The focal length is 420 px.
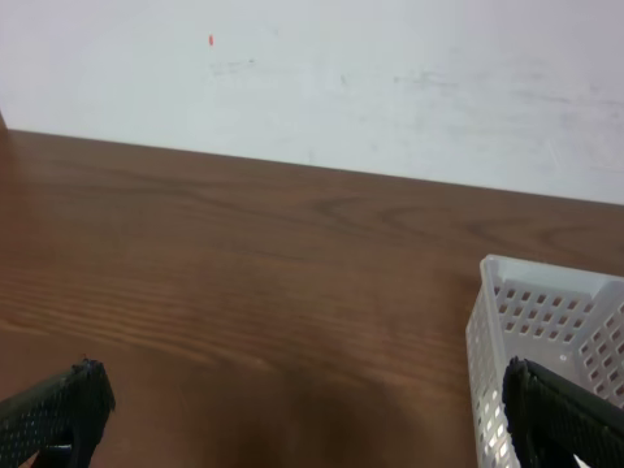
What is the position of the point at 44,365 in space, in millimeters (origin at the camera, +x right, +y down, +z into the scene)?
(-230, 113, 354)

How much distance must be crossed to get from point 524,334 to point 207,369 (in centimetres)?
29.7

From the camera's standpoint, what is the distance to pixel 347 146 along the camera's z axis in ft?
1.99

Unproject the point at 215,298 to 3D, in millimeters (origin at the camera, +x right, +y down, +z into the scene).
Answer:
(-99, 65, 426)

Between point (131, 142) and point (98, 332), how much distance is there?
363mm

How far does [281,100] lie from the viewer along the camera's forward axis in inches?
22.71

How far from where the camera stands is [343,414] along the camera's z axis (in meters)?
0.34

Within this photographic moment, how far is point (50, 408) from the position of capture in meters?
0.07

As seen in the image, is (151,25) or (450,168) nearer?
(151,25)

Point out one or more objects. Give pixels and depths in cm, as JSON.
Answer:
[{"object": "pale wall", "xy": [404, 78], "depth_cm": 53.7}]

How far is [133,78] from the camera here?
0.58 m

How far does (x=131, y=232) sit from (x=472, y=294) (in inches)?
15.46

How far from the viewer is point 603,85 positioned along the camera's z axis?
510mm

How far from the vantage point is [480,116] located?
0.56m

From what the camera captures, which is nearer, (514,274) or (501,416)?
(501,416)

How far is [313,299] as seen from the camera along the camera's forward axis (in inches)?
17.18

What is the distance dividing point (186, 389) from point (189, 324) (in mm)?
68
